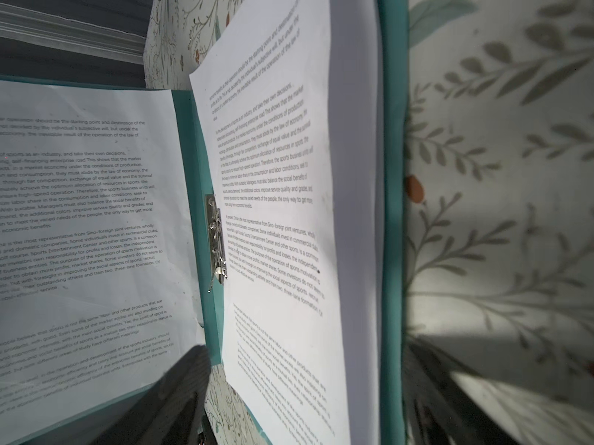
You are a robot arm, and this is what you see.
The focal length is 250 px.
Q: what depth is the surface at 357,26 at
Answer in mm.
A: 88 millimeters.
Q: How far off is the surface at 109,47 from whoever took this picture, in mm?
A: 610 millimeters.
Q: How far does the camera sit from the files near 279,193, in mm?
A: 140 millimeters.
Q: camera to the metal clip near 216,238 distance pls
Answer in mm.
A: 254 millimeters.
Q: The surface at 458,424 is how far from the camera, in mm?
A: 63 millimeters.
Q: Along the viewing direction, how far away is the surface at 499,215, in mm?
A: 64 millimeters.
Q: From the camera, how far is the surface at 28,254, in mm?
A: 229 millimeters.
Q: How far does the surface at 309,56 lie from the point of view of this shot, in mm?
A: 105 millimeters.
